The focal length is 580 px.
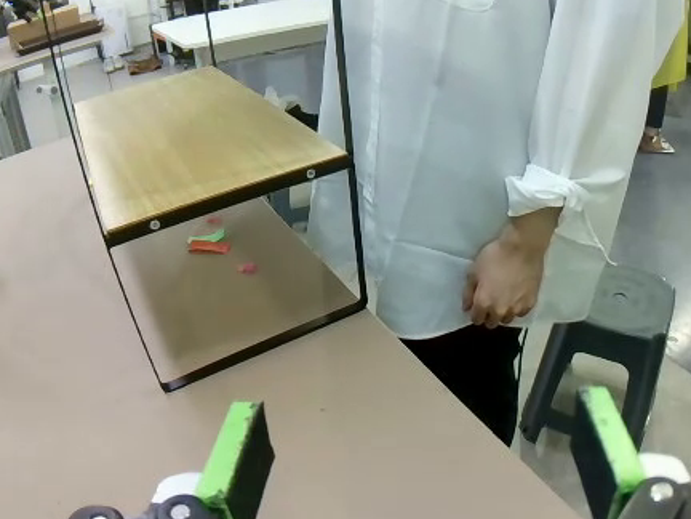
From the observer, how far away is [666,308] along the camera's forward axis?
115.3 cm

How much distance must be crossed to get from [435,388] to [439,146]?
0.927 ft

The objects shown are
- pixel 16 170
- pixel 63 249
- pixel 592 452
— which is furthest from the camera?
pixel 16 170

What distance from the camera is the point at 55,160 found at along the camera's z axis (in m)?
0.969

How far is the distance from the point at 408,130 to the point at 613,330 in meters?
0.770

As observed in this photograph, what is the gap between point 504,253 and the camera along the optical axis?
584 millimetres

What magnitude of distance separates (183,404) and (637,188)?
8.121 ft

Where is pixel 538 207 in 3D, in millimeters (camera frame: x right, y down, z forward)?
(195, -53, 562)

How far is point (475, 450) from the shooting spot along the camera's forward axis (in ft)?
1.349

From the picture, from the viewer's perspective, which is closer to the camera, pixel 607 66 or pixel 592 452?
pixel 592 452

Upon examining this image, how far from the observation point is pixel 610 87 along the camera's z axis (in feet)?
1.678

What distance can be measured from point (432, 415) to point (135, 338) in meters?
0.303

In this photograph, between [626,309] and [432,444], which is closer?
[432,444]

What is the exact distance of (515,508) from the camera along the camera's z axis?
0.364 meters

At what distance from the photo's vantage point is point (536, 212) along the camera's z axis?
22.58 inches

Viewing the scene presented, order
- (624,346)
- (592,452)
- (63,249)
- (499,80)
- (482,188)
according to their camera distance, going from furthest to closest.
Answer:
(624,346), (63,249), (482,188), (499,80), (592,452)

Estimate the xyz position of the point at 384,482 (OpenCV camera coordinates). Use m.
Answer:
(0.026, 0.161, 0.395)

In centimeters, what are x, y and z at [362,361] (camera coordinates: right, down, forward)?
(1.4, 9.0, 50.4)

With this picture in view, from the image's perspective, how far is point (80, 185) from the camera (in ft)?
2.844

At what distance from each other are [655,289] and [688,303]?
0.667 meters

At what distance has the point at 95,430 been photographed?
0.454 metres

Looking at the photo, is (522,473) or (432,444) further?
(432,444)

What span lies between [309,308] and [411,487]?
232 mm
